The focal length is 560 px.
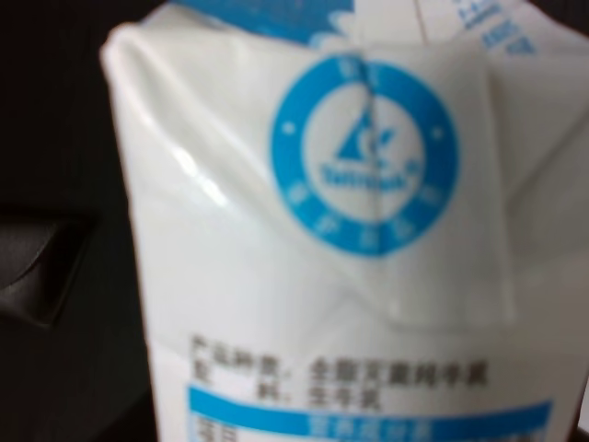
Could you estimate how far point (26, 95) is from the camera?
41.8 centimetres

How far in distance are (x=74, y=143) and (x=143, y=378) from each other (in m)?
0.17

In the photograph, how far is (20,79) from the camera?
42.1 cm

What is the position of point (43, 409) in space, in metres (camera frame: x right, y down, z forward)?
(-0.160, 0.123, 0.363)

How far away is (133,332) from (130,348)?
0.40 inches

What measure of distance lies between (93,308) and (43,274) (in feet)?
0.13

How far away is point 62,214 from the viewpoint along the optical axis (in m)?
0.39

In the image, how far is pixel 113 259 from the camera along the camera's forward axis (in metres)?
0.39

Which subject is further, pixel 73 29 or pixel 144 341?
pixel 73 29

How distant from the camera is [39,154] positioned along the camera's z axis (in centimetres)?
40.6

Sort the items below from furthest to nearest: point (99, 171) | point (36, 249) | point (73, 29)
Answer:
point (73, 29)
point (99, 171)
point (36, 249)

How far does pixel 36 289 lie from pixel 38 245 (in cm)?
2.9

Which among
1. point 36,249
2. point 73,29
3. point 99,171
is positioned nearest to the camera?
point 36,249

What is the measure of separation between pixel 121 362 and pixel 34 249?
9.3cm

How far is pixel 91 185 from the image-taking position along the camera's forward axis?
0.40m

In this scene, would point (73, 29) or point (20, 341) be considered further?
point (73, 29)

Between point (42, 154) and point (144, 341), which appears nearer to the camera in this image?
point (144, 341)

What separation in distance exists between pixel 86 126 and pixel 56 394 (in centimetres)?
18.6

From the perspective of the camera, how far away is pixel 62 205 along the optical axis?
396 mm

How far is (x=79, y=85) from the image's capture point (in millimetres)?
418

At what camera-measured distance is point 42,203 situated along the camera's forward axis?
0.40 m

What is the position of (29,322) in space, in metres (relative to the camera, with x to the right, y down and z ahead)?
(-0.174, 0.069, 0.374)

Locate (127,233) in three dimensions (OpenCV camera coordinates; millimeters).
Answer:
(-116, 11, 390)
